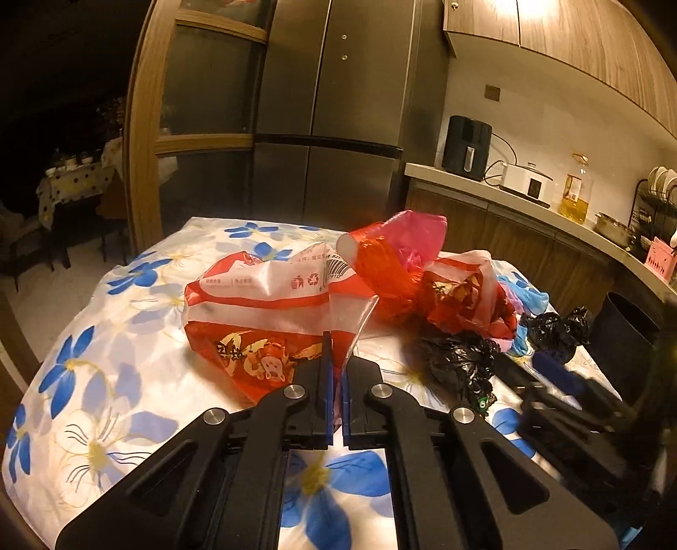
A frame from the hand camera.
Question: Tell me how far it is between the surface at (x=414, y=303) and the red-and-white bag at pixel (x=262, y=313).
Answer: 142 mm.

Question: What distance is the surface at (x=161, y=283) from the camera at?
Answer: 260 mm.

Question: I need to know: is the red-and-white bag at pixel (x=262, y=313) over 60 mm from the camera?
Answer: Yes.

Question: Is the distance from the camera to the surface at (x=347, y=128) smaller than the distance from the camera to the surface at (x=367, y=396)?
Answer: No.

